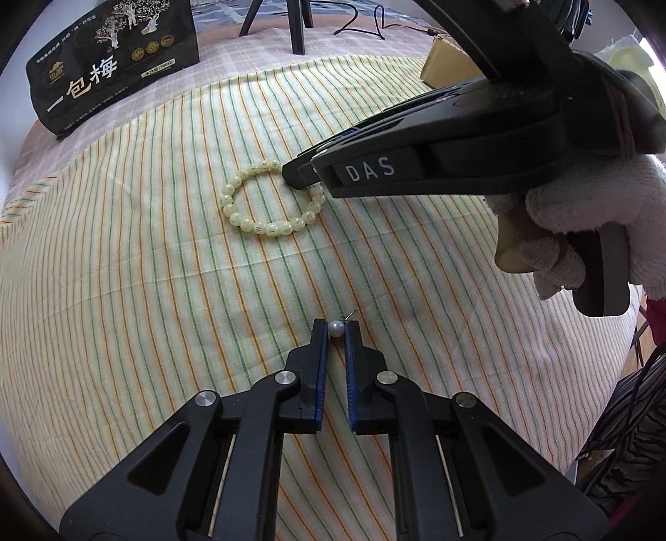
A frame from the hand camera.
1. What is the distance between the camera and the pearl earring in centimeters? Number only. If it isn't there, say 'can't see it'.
11.8
